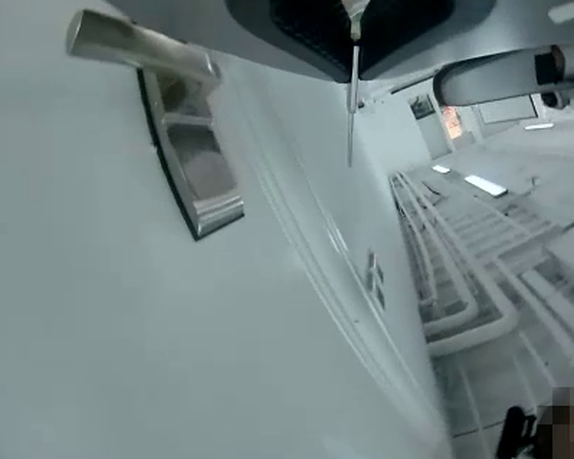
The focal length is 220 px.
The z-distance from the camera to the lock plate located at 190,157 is 20.2 cm.
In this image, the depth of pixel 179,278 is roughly 16.8 cm.
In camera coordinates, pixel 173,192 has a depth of 18.3 cm.
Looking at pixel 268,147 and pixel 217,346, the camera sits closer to pixel 217,346.
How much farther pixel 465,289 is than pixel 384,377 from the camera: 77.5 cm.
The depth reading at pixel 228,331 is 18.7 cm.
